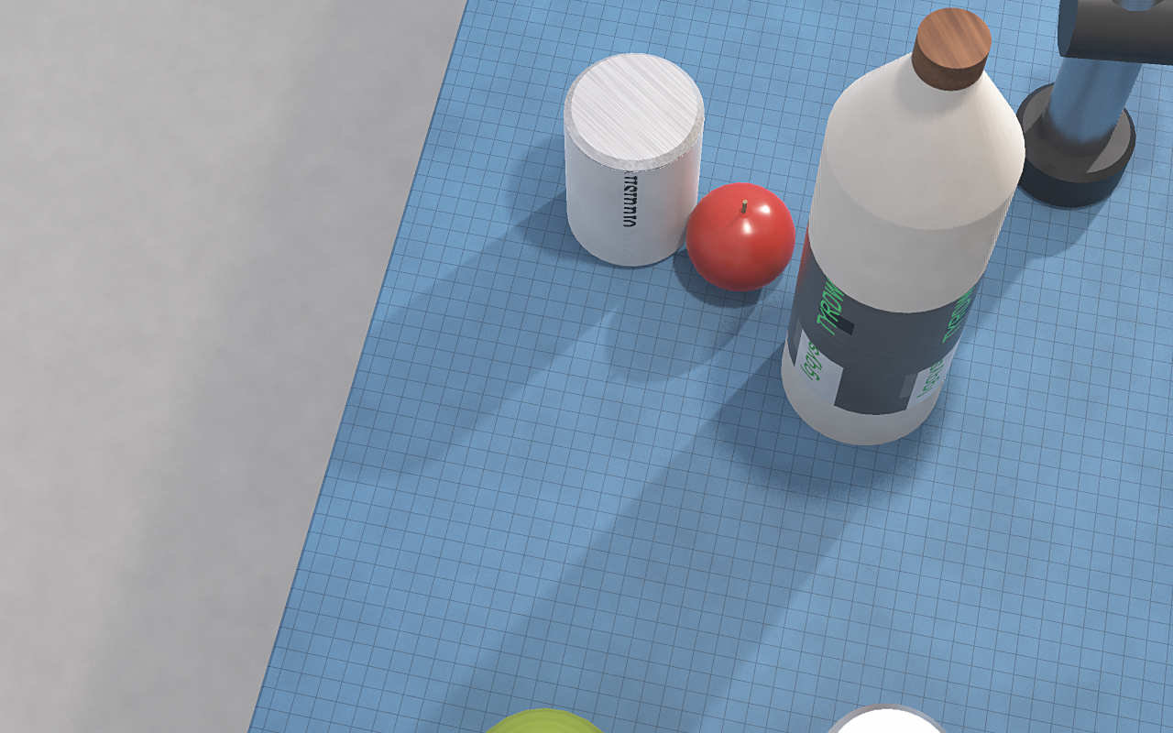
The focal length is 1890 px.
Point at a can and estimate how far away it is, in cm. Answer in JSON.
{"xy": [632, 158], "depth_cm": 97.9}
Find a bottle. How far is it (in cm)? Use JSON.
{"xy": [900, 234], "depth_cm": 82.5}
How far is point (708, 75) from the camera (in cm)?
113.3
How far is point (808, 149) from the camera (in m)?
1.109
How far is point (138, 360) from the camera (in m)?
2.111
